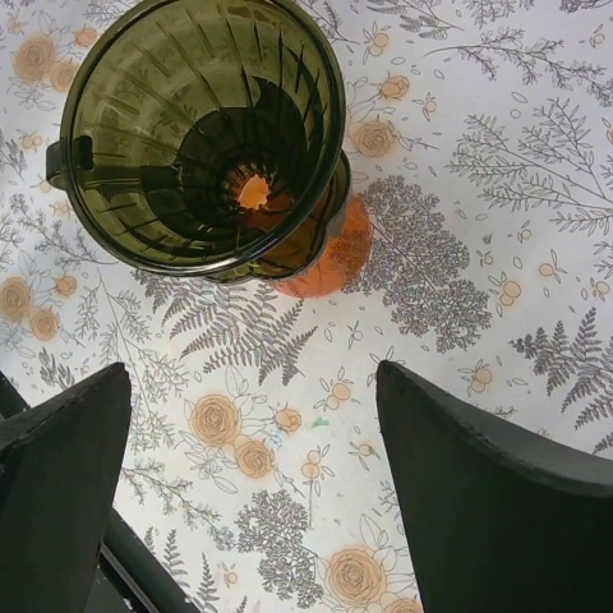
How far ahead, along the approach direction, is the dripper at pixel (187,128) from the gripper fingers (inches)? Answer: Around 4.9 in to go.
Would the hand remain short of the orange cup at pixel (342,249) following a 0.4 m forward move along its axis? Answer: no
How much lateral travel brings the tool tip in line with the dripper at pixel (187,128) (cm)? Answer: Probably 2.9 cm to the left.
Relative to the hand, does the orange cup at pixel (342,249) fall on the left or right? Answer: From what I can see, right.
